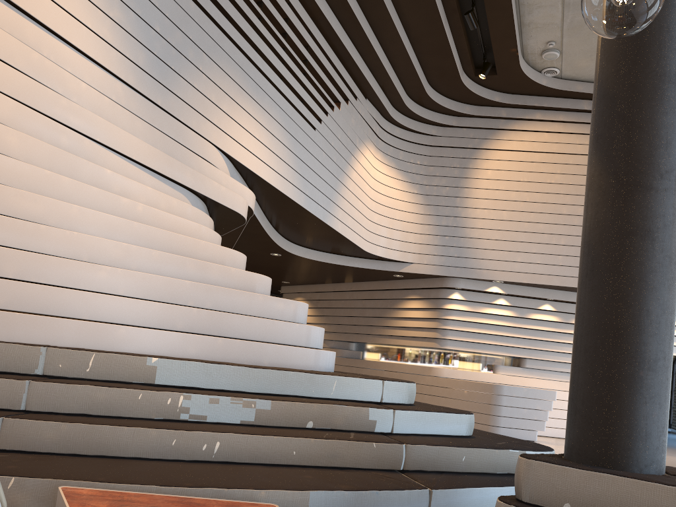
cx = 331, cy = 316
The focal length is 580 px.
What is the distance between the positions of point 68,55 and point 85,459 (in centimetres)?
266

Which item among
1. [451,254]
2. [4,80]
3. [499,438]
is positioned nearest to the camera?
[4,80]

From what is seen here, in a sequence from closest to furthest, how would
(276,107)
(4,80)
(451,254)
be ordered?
1. (4,80)
2. (276,107)
3. (451,254)

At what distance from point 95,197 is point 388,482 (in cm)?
264

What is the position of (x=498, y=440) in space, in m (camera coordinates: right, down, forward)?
(1.24, 0.92, 4.32)

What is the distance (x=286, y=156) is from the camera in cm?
684

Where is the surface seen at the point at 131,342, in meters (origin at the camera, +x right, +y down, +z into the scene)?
(-1.23, 0.16, 3.57)

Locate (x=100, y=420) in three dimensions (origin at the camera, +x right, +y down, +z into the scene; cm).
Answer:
(-123, 56, 310)

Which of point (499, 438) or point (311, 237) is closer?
point (499, 438)

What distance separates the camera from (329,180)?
26.6 ft

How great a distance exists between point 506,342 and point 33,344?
913cm

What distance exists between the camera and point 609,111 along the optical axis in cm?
242

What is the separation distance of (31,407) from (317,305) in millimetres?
10561

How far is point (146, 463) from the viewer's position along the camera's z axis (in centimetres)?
301

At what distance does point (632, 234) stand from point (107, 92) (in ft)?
11.9

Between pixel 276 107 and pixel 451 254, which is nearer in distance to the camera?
pixel 276 107

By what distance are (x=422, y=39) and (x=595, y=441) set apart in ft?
25.1

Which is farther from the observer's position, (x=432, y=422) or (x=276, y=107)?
(x=276, y=107)

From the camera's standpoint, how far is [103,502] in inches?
88.8

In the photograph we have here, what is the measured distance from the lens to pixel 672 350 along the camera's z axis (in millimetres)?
2314

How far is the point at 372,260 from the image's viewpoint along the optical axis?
1046 cm

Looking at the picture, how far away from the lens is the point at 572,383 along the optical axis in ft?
7.99

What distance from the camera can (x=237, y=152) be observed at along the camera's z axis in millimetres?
5837
